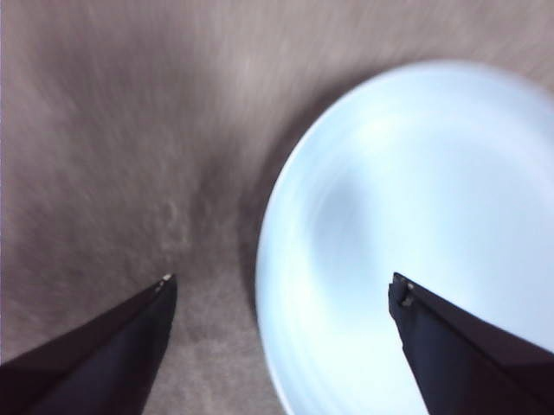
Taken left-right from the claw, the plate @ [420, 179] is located 72 millimeters right.
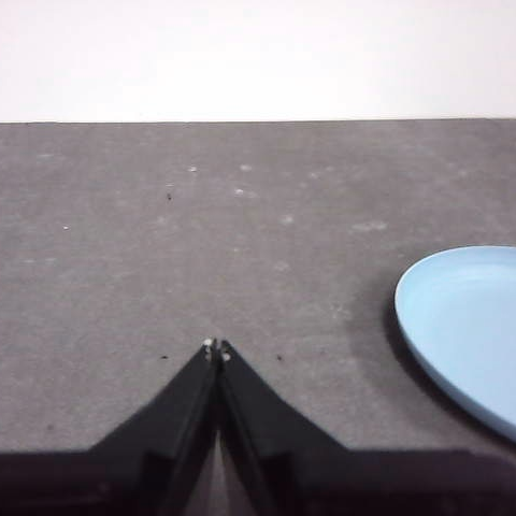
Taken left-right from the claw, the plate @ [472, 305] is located 185 millimeters right.
